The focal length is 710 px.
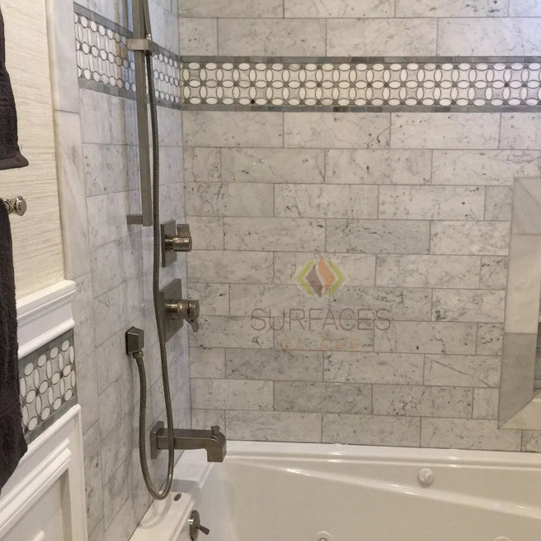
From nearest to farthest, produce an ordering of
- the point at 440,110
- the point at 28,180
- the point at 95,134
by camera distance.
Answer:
the point at 28,180 → the point at 95,134 → the point at 440,110

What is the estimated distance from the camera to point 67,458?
1.46 metres

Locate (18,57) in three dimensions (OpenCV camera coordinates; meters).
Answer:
(-0.44, -0.37, 1.29)

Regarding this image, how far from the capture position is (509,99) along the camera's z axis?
7.85 feet

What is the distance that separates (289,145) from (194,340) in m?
0.81

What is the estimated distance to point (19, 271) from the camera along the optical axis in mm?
1278

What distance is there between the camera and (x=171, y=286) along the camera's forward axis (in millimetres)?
2370

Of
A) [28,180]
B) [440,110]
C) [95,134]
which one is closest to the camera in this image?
[28,180]

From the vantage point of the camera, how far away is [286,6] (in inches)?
96.7

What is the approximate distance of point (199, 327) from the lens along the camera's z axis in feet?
8.82

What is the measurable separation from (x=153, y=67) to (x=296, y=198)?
2.27ft

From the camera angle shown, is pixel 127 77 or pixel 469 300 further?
pixel 469 300

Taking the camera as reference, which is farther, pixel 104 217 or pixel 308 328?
pixel 308 328

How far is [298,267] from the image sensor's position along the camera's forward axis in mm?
2584

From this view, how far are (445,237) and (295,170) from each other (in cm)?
58

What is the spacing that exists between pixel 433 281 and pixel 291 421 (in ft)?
2.48

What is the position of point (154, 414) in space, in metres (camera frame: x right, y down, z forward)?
(-0.36, 0.45, 2.23)

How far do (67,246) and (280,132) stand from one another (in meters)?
1.21

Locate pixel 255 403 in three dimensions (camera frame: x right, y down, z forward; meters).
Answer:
(-0.06, 0.51, 2.71)

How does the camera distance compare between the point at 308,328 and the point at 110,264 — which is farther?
the point at 308,328

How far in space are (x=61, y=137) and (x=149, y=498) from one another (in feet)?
3.87

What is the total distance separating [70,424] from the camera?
4.91 ft

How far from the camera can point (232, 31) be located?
2495 mm
